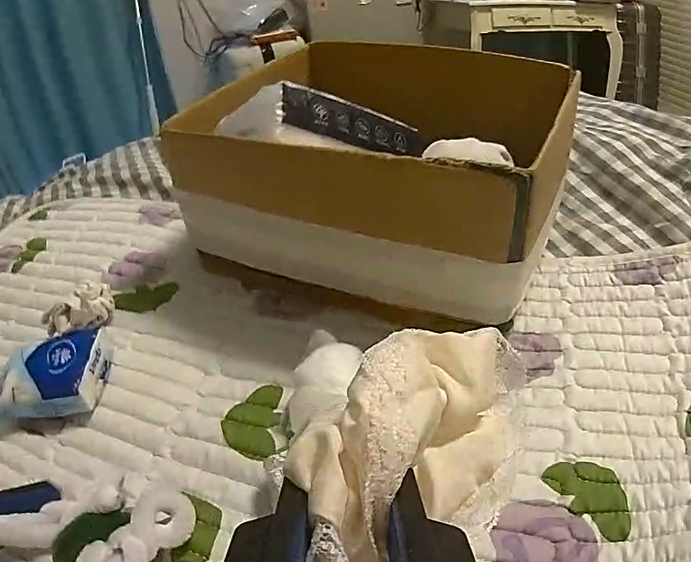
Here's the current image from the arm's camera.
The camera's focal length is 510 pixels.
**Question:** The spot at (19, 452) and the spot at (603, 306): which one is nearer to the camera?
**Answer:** The spot at (19, 452)

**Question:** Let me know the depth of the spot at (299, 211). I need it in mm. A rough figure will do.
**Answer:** 264 millimeters

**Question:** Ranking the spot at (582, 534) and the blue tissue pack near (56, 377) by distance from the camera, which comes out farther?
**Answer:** The blue tissue pack near (56, 377)

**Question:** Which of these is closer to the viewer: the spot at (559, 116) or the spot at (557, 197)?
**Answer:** The spot at (559, 116)

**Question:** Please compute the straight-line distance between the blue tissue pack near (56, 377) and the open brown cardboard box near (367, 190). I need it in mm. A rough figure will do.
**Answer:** 190 millimeters

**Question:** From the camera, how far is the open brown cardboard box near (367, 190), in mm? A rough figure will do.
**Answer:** 238 millimeters

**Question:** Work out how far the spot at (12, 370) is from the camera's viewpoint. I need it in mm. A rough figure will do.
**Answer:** 249 millimeters

